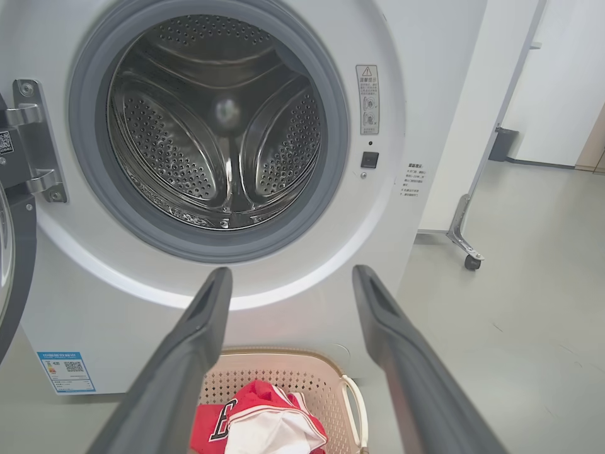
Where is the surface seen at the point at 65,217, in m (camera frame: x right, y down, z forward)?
(-0.292, -0.012, 0.363)

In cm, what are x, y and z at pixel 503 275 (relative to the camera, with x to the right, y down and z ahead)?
(70.3, 17.2, 108.8)

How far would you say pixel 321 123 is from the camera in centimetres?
37.8

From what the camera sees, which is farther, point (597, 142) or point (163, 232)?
point (597, 142)

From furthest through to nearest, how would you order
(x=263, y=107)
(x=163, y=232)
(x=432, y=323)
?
(x=432, y=323) > (x=263, y=107) > (x=163, y=232)

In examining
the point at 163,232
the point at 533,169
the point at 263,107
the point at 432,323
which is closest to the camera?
the point at 163,232

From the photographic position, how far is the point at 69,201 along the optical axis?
0.357 m

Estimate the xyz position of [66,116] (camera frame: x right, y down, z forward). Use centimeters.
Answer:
(-25.5, -12.0, 32.2)

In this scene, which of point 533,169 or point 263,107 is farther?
point 533,169

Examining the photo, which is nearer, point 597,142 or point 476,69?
point 476,69

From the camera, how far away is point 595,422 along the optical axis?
0.604 metres

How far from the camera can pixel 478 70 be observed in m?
0.905

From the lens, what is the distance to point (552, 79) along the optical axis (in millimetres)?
2587

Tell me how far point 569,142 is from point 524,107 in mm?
639

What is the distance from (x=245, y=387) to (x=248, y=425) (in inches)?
3.74

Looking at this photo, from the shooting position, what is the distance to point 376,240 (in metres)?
0.441

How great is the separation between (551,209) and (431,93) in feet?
6.557

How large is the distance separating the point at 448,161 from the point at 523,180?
183.6cm

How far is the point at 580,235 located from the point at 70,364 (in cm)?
207.0

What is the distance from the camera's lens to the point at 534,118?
2.696m

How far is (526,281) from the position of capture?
107.5 centimetres

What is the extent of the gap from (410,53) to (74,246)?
45.7 centimetres

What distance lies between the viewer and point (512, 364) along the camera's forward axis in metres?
0.720
